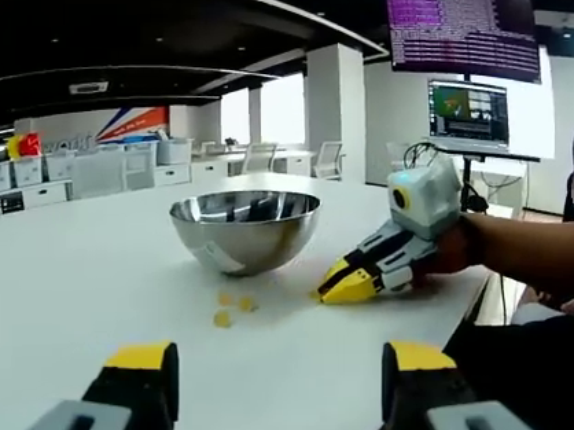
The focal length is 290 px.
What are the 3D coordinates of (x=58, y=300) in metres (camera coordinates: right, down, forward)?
(-0.289, 0.111, 0.272)

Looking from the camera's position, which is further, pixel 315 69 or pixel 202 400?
pixel 315 69

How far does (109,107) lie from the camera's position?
5.828 metres

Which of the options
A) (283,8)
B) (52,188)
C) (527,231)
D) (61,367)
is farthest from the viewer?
(283,8)

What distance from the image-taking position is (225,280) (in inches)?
14.20

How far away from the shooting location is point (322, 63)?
440.0cm

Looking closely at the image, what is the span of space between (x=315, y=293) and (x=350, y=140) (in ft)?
15.288

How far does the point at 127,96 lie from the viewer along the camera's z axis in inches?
222.53

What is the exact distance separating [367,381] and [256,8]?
4018 mm

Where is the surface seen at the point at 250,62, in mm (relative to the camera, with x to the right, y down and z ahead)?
(-732, -3088, 5289)

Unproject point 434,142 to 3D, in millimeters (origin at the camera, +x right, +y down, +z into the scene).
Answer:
(534, -259, 929)

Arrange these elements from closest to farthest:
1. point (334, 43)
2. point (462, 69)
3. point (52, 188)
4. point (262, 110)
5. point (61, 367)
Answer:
point (61, 367) → point (462, 69) → point (52, 188) → point (334, 43) → point (262, 110)

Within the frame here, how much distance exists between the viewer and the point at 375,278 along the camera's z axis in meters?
0.289

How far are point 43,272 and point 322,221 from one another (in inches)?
21.71

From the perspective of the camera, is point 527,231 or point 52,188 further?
point 52,188

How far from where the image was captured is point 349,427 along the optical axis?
0.148 m

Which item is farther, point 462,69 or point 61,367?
point 462,69

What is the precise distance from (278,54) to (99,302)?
556.6cm

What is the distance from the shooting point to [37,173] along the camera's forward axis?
1.693 m

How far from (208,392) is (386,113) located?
17.547 feet

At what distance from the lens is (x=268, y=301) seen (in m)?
0.313

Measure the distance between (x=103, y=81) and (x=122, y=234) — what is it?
644.6 centimetres

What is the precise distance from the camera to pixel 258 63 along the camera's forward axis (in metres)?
5.230
